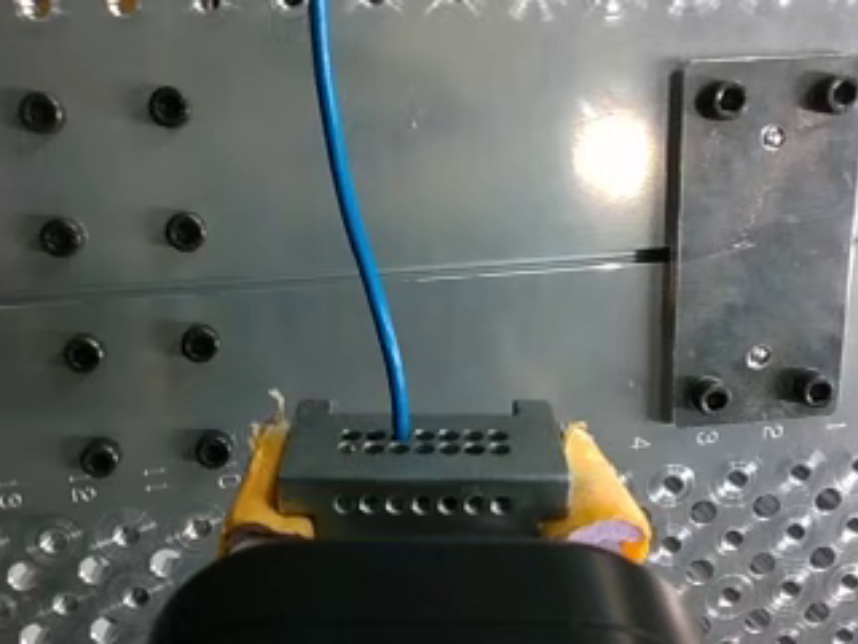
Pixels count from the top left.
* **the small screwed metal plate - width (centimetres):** 5.2
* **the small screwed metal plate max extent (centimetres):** 10.0
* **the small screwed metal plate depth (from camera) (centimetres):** 22.0
